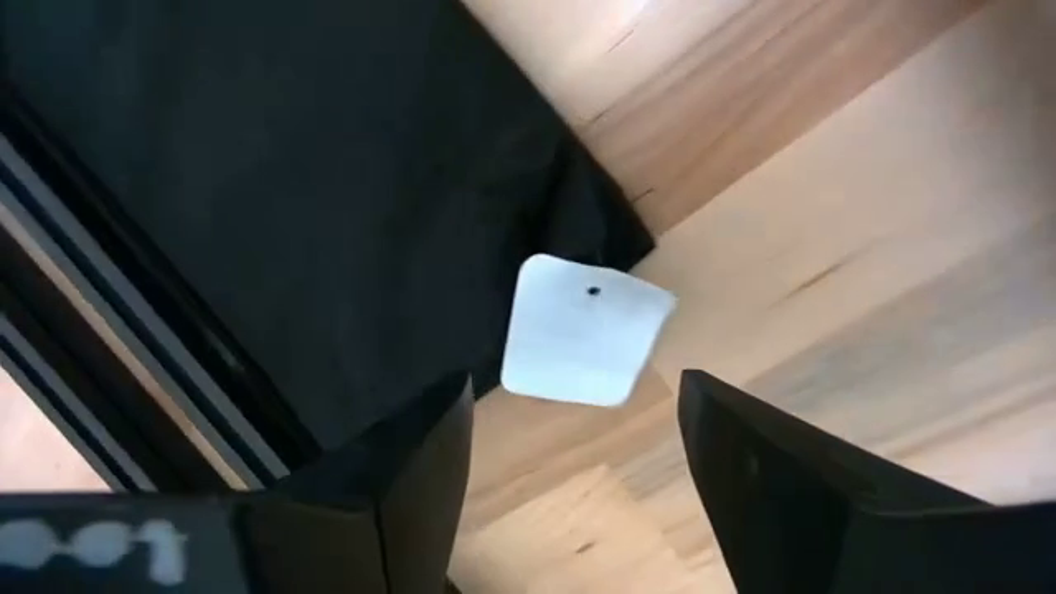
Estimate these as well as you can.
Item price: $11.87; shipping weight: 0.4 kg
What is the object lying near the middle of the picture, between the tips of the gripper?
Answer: It looks like a small pale tag with rounded corners and a little hole near one edge.
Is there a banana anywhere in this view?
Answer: No, there isn't one.
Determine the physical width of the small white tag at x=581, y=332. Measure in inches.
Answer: 1.5
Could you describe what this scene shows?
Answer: A gripper with two dark fingers is held above a light wooden surface with visible grain. A small white tag lies partly over the corner of a black, fabric-like item. Some dark and light parallel strips run diagonally along the left side.
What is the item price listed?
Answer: $11.87
